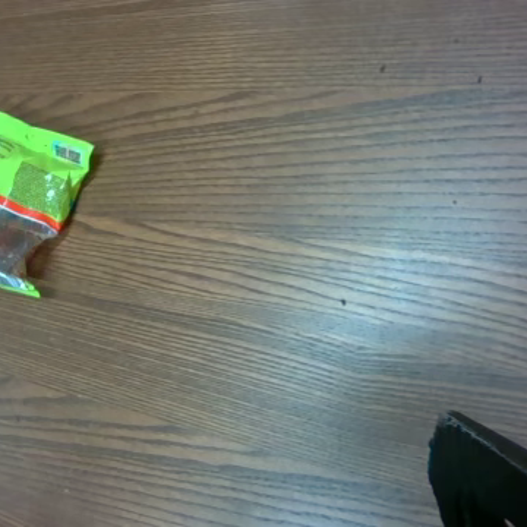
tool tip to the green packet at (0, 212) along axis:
13.8 inches
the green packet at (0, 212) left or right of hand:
left
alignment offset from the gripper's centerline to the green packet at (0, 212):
7.7 inches left, 2.8 inches down
